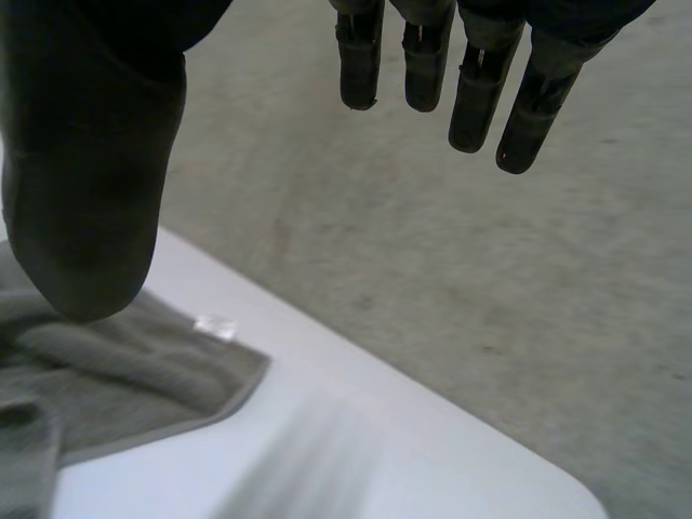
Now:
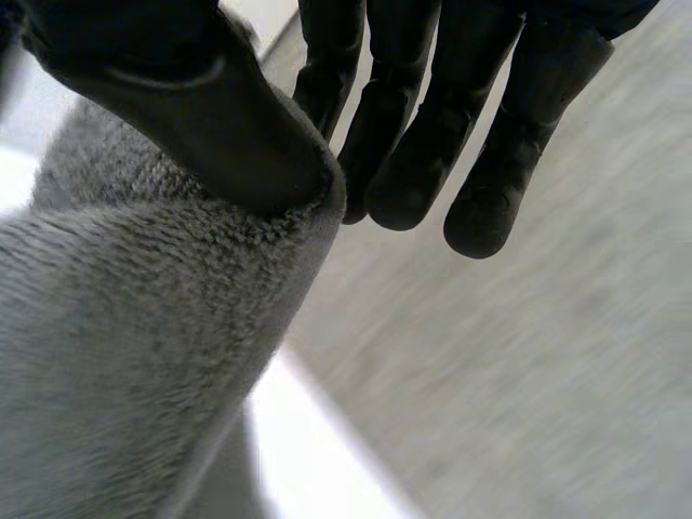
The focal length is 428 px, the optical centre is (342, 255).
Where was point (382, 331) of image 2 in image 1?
[285, 203]
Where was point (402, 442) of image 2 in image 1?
[331, 292]
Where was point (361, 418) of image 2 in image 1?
[290, 285]
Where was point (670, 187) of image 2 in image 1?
out of view
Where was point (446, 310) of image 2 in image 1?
[335, 166]
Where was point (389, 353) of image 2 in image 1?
[297, 220]
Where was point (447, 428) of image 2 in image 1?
[364, 267]
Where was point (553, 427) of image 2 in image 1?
[445, 235]
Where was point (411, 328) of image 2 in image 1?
[310, 191]
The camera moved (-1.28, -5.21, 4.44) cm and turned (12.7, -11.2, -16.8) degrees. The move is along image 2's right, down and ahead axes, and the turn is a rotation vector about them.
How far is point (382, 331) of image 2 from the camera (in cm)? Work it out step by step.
Same point in image 1: (285, 203)
Lens distortion: small
Corrected for the turn = (285, 203) rotated by (-12.7, 11.2, 16.8) degrees = (372, 295)
Parallax in y = 295 - 331 = -36 px
Pixels from centre = 295 - 255 = 40 px
Depth = (focal length * move down - pixels from centre * move ahead) / parallax = (428 * (-5.21) - 40 * 4.44) / (-36) = (-2229.88 - 177.6) / (-36) = -2407.48 / (-36) = 66.9 cm
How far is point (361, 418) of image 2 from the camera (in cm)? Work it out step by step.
Same point in image 1: (290, 285)
Lens distortion: small
Corrected for the turn = (290, 285) rotated by (-12.7, 11.2, 16.8) degrees = (352, 377)
Parallax in y = 377 - 418 = -41 px
Pixels from centre = 377 - 255 = 122 px
Depth = (focal length * move down - pixels from centre * move ahead) / parallax = (428 * (-5.21) - 122 * 4.44) / (-41) = (-2229.88 - 541.68) / (-41) = -2771.56 / (-41) = 67.6 cm
